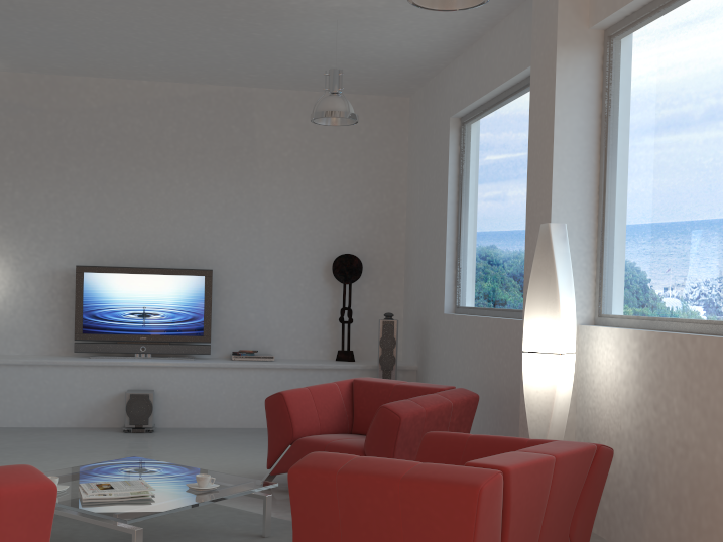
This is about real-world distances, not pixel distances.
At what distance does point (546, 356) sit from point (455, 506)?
6.59 ft

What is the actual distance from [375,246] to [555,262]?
15.6 ft

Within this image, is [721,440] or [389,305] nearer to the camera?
[721,440]

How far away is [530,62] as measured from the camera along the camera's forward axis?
646 cm

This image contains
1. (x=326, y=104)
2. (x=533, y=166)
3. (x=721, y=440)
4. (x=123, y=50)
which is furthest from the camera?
(x=123, y=50)

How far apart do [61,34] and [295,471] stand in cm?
543

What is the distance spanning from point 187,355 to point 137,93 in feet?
9.03

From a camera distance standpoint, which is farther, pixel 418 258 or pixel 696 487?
pixel 418 258

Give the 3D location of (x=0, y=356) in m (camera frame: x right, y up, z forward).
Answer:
(-3.56, -0.84, 8.64)

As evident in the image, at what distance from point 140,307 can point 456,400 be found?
13.8 feet

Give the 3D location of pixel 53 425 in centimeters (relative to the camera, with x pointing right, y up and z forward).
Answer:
(-295, -148, 839)

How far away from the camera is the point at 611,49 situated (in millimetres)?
5526

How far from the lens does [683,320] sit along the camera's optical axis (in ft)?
15.1

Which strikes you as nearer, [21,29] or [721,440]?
[721,440]

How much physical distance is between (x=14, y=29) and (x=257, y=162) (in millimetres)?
2810

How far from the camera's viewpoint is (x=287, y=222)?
9.50 m

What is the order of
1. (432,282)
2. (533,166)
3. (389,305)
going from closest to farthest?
(533,166) < (432,282) < (389,305)

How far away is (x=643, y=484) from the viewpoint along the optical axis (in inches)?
185

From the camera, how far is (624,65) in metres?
5.38

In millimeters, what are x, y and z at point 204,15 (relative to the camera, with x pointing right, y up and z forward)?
(-1232, 1996, 7046)

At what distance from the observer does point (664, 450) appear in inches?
178

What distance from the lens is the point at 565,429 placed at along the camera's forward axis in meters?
5.08

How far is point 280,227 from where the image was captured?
9.48m
